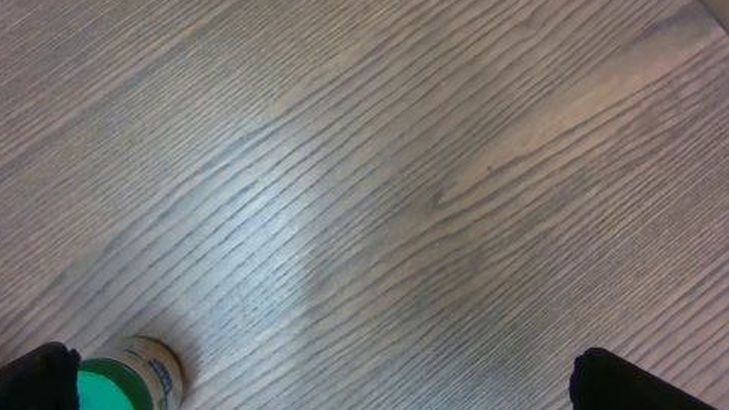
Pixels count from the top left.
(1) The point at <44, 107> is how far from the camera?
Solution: About 34.4 cm from the camera.
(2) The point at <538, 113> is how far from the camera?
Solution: About 37.2 cm from the camera.
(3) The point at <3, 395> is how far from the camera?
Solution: About 6.9 cm from the camera.
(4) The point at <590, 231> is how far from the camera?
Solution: About 37.0 cm from the camera.
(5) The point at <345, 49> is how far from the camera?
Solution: About 36.3 cm from the camera.
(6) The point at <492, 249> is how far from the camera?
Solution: About 36.4 cm from the camera.
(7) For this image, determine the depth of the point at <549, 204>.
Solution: That's 36.9 cm.
